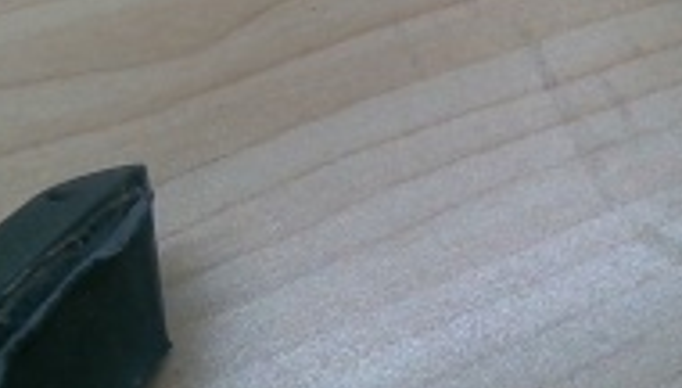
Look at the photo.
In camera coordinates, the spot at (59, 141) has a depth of 11.9 cm.
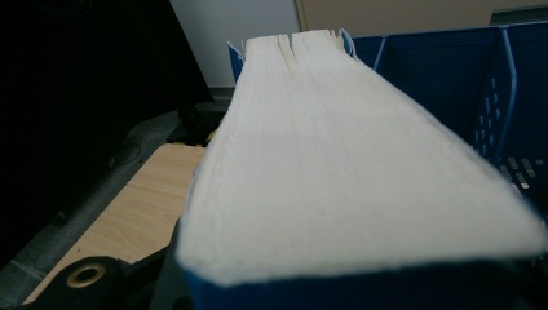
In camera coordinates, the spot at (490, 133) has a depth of 20.1 cm.
